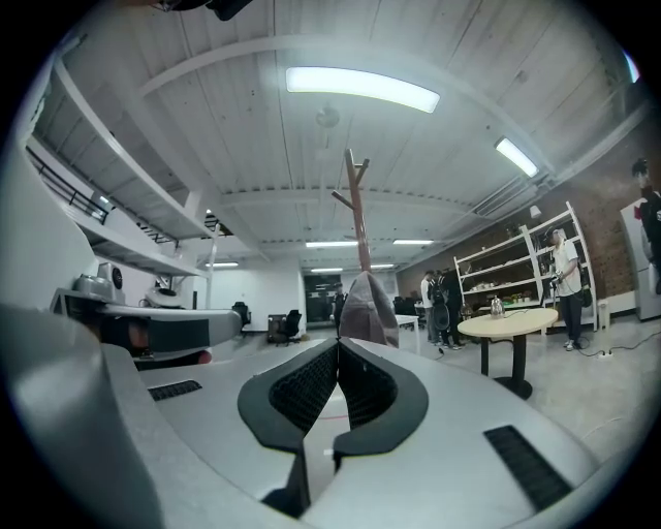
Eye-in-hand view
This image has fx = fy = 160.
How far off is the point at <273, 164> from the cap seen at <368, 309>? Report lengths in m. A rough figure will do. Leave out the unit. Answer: 2.1
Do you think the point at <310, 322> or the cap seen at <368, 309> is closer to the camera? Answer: cap seen at <368, 309>
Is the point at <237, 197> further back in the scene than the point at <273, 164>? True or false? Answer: True.
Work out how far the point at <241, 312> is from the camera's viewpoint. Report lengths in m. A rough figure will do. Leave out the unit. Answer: 4.1
